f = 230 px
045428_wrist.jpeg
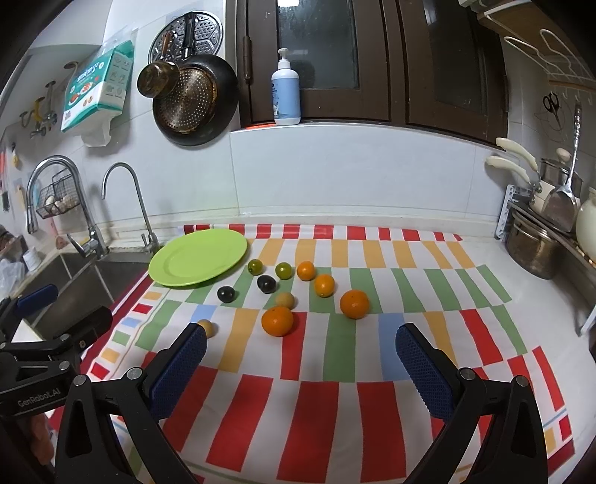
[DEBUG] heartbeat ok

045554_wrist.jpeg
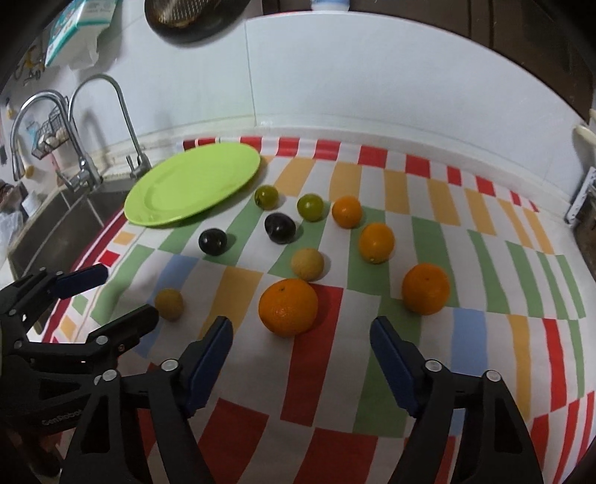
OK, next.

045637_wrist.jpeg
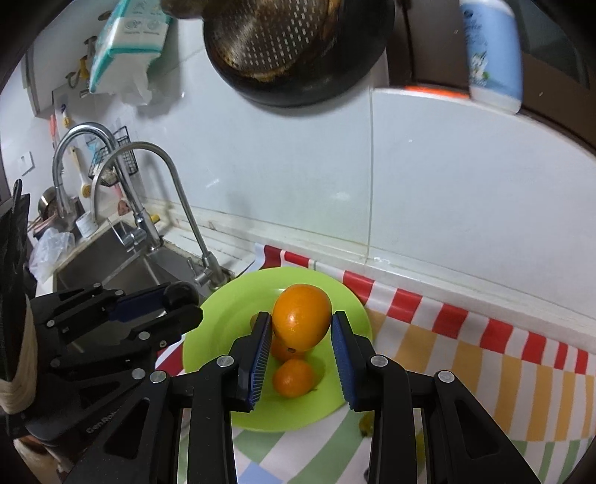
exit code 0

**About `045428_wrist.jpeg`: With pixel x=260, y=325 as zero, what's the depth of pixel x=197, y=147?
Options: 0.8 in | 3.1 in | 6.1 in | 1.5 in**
6.1 in

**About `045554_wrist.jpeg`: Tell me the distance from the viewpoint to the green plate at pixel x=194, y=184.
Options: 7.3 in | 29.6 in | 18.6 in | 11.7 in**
11.7 in

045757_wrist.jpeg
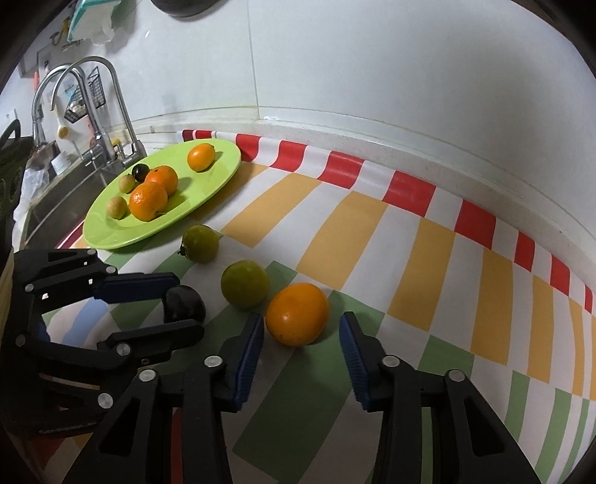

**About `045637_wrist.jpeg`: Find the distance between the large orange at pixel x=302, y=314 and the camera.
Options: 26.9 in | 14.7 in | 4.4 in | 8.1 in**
4.4 in

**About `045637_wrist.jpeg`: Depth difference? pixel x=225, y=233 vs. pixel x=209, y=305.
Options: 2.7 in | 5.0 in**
5.0 in

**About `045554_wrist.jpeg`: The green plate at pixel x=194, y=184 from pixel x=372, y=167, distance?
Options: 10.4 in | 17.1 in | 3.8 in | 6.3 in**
10.4 in

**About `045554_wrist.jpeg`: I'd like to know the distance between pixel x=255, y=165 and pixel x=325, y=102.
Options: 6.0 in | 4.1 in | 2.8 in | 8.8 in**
6.0 in

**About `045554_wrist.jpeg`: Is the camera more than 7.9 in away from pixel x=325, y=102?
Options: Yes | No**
Yes

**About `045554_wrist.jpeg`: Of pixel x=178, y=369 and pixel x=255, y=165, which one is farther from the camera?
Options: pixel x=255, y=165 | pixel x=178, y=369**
pixel x=255, y=165

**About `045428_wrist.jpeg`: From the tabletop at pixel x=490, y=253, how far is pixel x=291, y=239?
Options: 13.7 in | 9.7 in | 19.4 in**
19.4 in

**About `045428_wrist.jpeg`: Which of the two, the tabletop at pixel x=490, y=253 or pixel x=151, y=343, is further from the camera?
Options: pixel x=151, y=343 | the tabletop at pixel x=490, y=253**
the tabletop at pixel x=490, y=253

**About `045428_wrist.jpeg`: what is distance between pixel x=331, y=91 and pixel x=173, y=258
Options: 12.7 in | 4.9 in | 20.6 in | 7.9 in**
20.6 in

